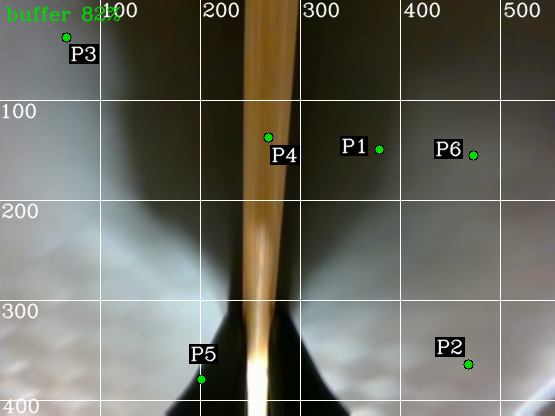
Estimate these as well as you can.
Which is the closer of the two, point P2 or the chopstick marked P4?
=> the chopstick marked P4
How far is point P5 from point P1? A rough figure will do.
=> approximately 2in
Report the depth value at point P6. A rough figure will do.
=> approximately 3in
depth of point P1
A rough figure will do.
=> approximately 3in
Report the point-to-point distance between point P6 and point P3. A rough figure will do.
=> approximately 3in
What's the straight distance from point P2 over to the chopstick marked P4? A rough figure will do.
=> approximately 4in
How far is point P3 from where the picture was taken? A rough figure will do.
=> approximately 2in
